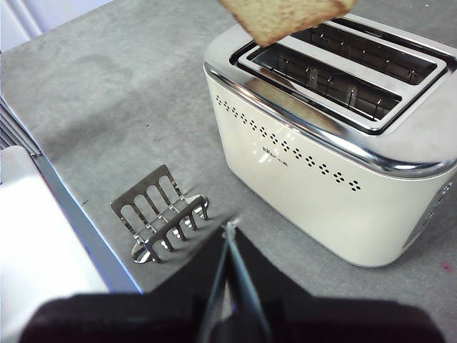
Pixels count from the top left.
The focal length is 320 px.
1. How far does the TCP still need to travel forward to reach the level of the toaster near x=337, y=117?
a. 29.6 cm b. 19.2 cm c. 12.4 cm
c. 12.4 cm
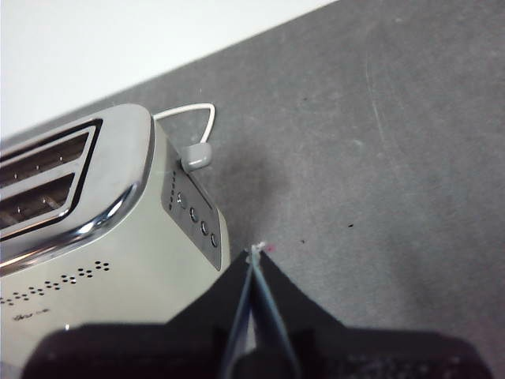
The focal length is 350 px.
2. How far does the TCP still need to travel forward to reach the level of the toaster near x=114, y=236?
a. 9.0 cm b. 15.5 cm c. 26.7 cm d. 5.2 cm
a. 9.0 cm
